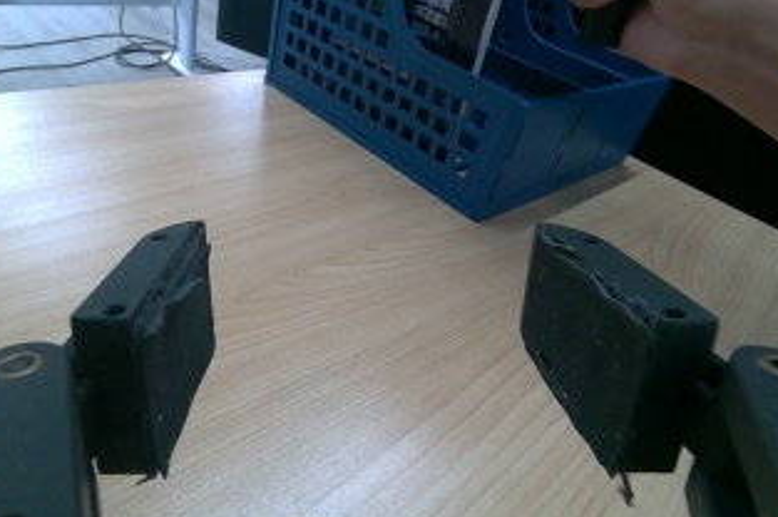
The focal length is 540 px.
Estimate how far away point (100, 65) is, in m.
1.93
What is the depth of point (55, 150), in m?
0.34
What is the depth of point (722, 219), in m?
0.47
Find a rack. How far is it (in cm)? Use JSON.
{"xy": [393, 105], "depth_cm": 40.5}
